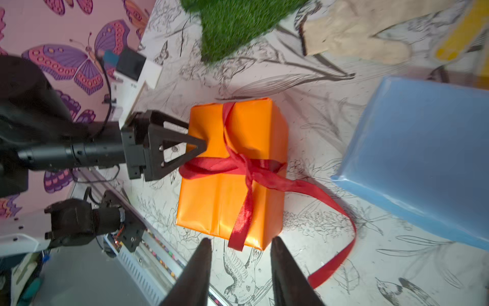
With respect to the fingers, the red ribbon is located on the right.
